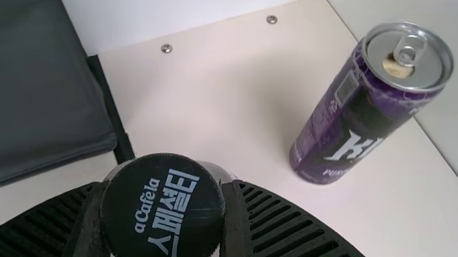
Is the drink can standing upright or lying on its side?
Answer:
Standing upright
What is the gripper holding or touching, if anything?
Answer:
The gripper is holding a container with a round, dark lid bearing white lettering.
how far away is the purple can at (357, 115) from the camera in this shot
Answer in cm. A rough figure will do. Answer in JSON.
Answer:
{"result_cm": 22}
how long is the thing, the purple can at (357, 115)
Answer in cm. A rough figure will do. Answer in JSON.
Answer:
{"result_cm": 16}
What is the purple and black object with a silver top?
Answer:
It is a beverage can.
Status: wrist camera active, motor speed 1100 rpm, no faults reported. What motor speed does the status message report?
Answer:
1100 rpm
